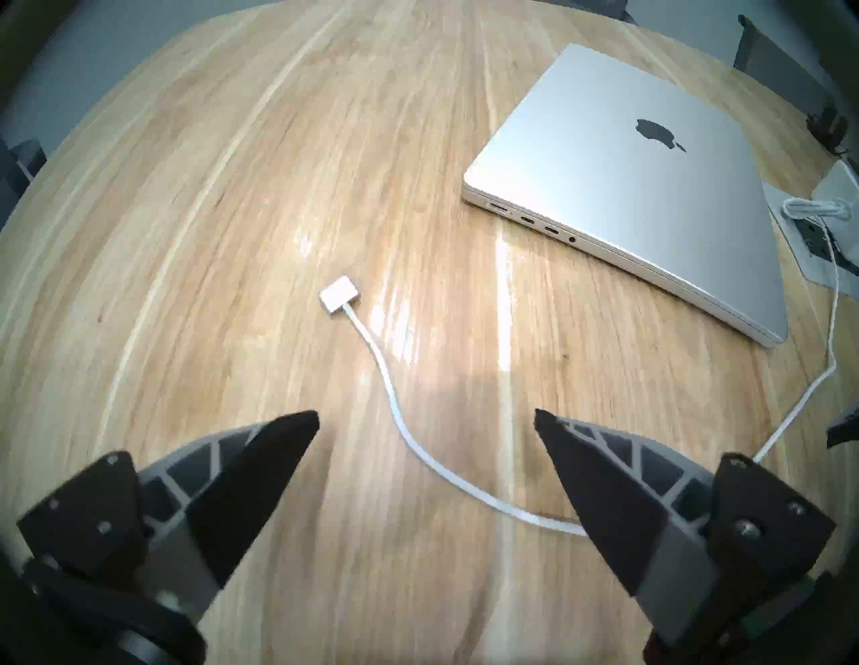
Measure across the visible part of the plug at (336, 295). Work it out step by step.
Real span ≈ 1.8 cm
Edges: (323, 305), (353, 284)
Span in the image = √((353 - 323)² + (305 - 284)²) = 37 px
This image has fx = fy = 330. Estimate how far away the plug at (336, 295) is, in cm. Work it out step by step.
Distance from the camera = focal length · real span / span in the image = 330 · 1.8 / 37 = 16.1 cm
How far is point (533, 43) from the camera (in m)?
0.339
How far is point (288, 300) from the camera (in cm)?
16.7
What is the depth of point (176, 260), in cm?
17.7
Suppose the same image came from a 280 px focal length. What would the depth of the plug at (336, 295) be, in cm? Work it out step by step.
Distance from the camera = focal length · real span / span in the image = 280 · 1.8 / 37 = 13.6 cm
